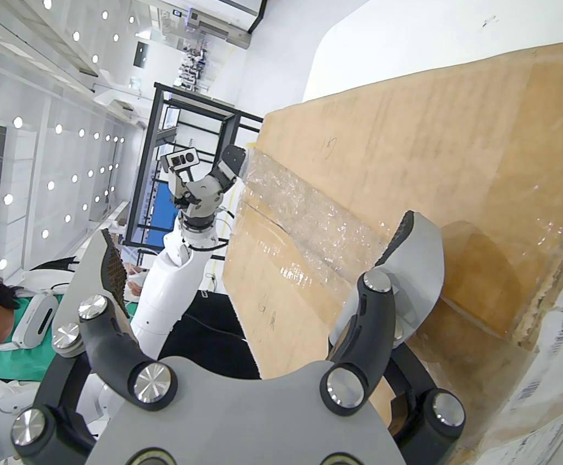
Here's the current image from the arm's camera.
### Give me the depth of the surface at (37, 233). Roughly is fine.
Close to 4.16 meters.

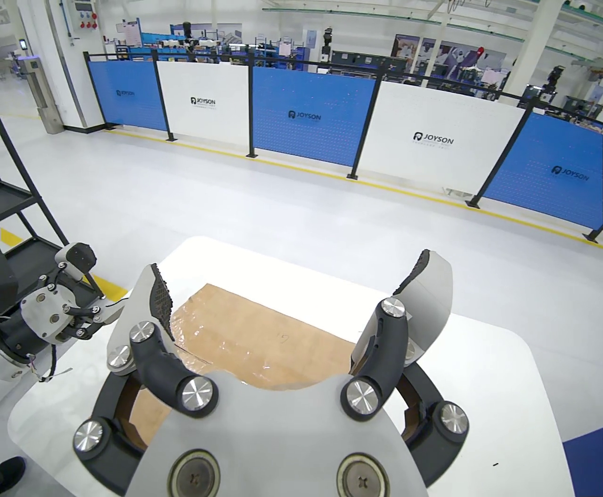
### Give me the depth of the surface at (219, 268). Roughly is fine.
Close to 0.64 meters.

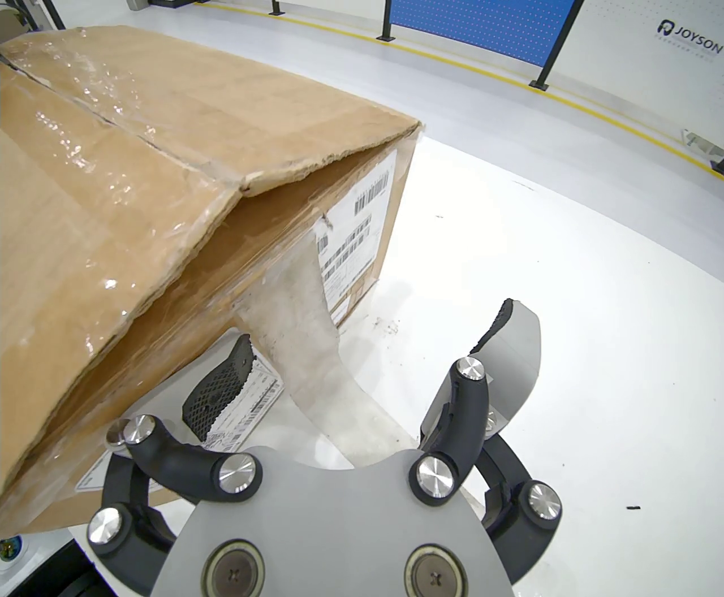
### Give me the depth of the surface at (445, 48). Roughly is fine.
Close to 2.17 meters.

